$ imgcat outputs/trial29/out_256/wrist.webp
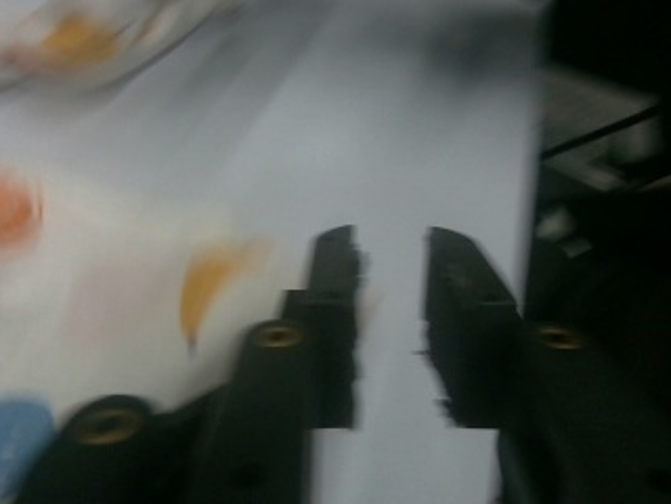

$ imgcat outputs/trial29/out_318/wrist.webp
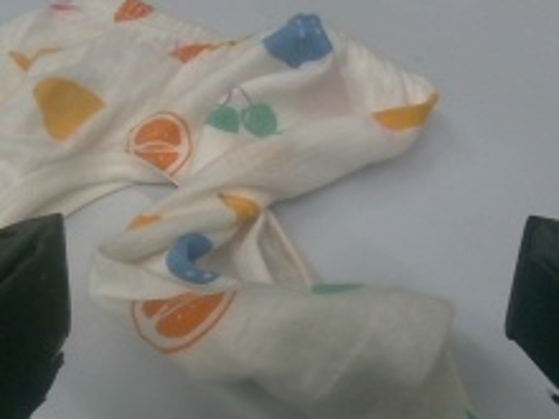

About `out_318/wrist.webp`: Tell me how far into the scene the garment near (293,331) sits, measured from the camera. 15 cm
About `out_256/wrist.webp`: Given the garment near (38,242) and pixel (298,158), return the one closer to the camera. The garment near (38,242)
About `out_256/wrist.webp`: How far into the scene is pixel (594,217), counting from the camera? 30 cm
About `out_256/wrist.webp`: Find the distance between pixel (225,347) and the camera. 16 cm
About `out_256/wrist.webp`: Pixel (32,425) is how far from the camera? 14 cm
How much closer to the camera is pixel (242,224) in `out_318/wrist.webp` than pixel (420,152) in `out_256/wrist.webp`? 4 cm
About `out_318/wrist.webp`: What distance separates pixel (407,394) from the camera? 14 cm
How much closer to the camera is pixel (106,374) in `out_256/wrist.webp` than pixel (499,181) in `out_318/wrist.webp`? 7 cm
